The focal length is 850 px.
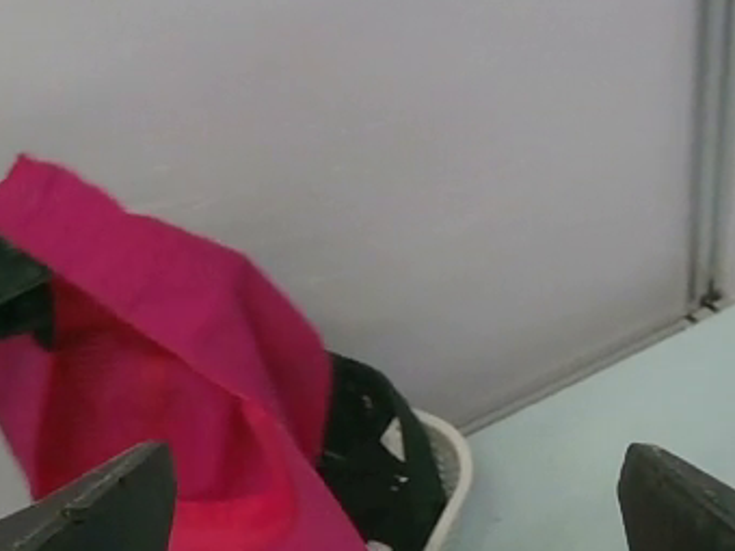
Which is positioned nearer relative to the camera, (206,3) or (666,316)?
(206,3)

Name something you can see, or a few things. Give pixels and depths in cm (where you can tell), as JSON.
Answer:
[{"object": "basket", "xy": [437, 502], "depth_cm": 68.2}, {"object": "magenta hat", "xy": [186, 450]}]

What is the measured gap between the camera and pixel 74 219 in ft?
1.144

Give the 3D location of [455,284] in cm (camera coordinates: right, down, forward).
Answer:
(8.7, 1.0, 83.6)

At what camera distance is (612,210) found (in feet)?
2.835

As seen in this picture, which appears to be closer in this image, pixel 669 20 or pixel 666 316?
pixel 669 20

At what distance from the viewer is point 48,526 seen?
0.329 feet

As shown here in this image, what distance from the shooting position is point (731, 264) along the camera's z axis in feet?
3.001

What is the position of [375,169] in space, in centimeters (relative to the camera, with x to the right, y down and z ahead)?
(0.7, -8.9, 73.7)

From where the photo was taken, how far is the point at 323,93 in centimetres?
68.5

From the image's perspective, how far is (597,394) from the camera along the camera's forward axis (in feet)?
2.805

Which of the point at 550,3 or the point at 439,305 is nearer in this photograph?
the point at 550,3

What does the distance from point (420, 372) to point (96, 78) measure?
43.3 cm

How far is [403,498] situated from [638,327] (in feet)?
1.397

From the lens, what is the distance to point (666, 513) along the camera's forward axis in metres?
0.119

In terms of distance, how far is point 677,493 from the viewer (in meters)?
0.115

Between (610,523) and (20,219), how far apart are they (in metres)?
0.581

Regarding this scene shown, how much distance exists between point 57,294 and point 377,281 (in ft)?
1.487
